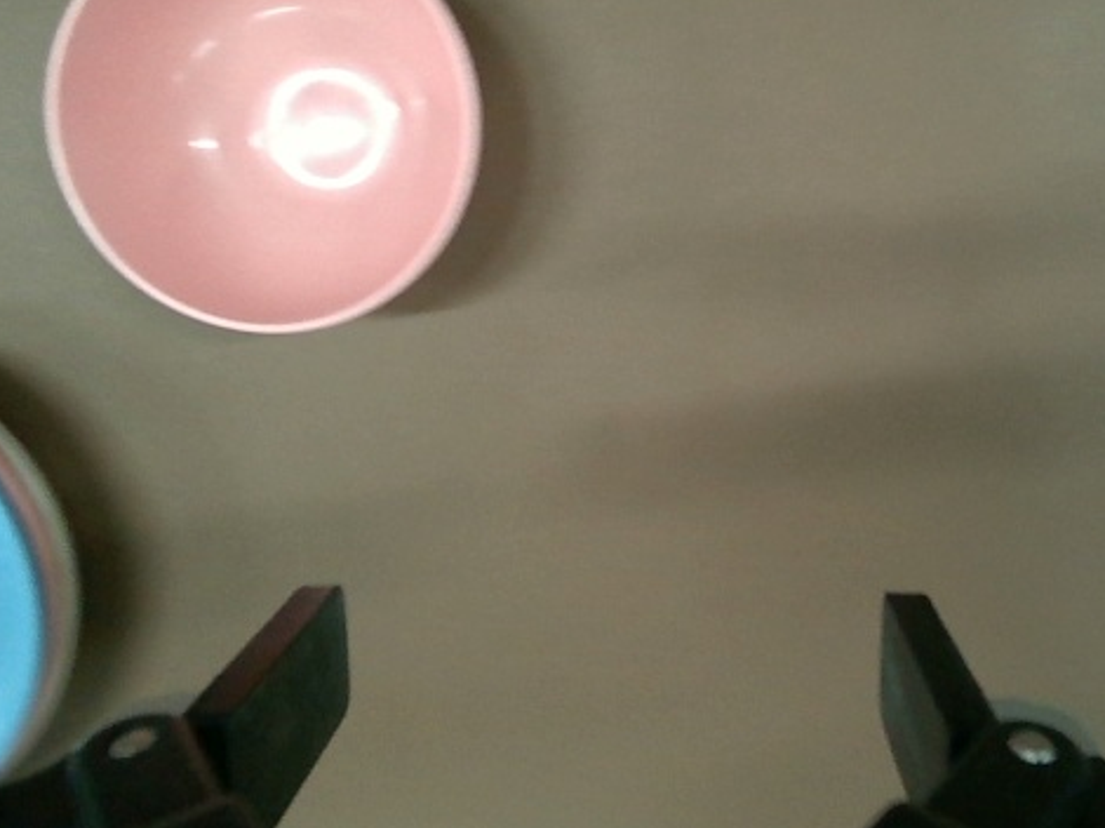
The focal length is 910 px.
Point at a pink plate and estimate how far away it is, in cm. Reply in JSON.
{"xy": [262, 90], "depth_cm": 32.8}
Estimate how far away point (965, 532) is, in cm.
36.5
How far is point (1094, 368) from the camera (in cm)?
35.8
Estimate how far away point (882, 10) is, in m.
0.34
